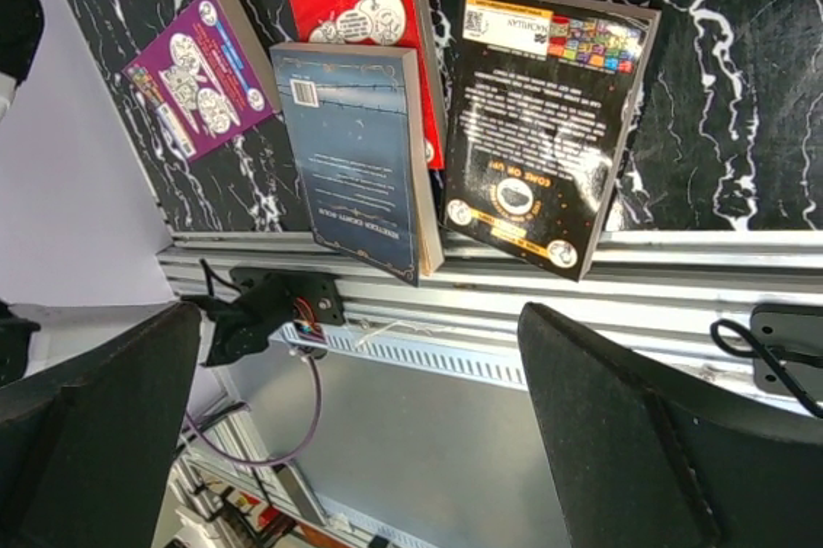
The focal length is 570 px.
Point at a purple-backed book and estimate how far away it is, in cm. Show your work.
Pixel: (204, 76)
Edges: (173, 20), (240, 133)
Span in pixels = sqrt((240 - 173)^2 + (133 - 20)^2) = 131 px
True span ≈ 12.9 cm
Depth = focal length * true span / span in pixels = 570 * 12.9 / 131 = 56.1 cm
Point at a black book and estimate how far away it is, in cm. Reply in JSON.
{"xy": [553, 64], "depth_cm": 37.3}
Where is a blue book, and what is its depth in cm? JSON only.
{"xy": [349, 98], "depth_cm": 47.1}
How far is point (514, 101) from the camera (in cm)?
40.4
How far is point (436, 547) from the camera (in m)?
0.808
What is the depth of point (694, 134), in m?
0.359
